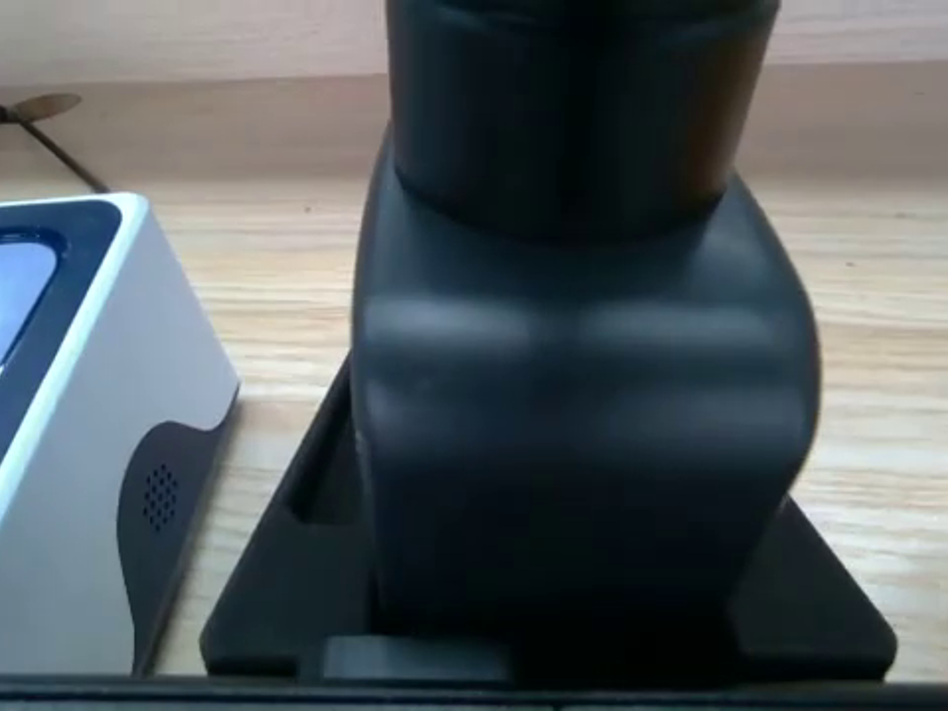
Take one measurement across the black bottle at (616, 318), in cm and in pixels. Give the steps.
Actual size: about 3.9 cm
Edges: (354, 318), (812, 318)
Size in the image = 812 - 354 = 458 px
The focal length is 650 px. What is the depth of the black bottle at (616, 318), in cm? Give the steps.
Depth = focal length * actual size / size in the image = 650 * 3.9 / 458 = 5.5 cm
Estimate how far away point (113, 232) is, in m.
0.14
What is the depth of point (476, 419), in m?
0.05
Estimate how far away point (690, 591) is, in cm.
6.5
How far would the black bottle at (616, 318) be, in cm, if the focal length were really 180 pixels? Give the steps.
Depth = focal length * actual size / size in the image = 180 * 3.9 / 458 = 1.5 cm
